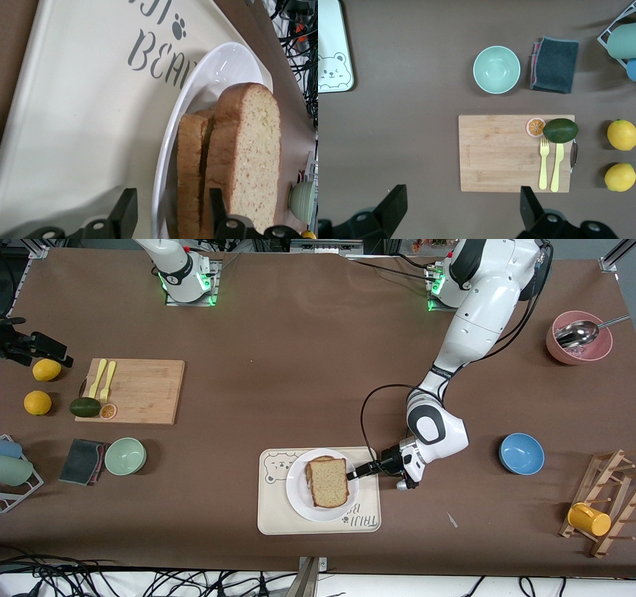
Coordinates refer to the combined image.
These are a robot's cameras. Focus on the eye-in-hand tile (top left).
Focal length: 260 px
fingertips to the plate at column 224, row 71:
12.5 centimetres
